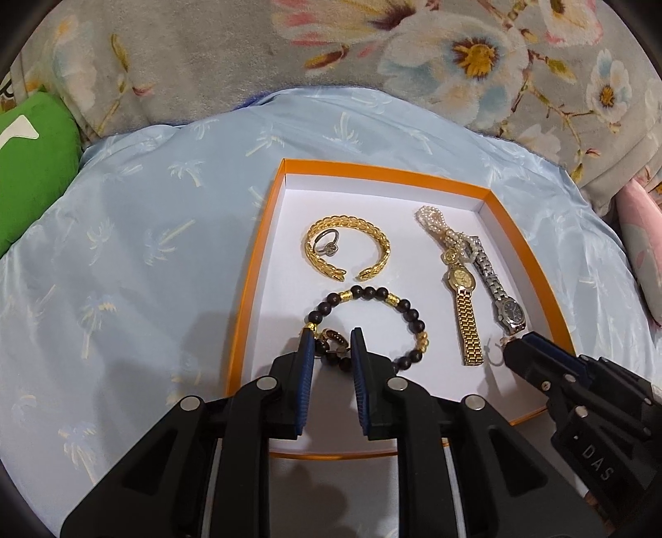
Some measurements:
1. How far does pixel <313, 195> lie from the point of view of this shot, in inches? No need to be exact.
8 inches.
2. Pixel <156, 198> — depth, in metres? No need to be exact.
0.18 metres.
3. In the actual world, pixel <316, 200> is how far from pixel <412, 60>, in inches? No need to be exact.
9 inches.
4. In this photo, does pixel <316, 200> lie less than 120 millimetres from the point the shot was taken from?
No.
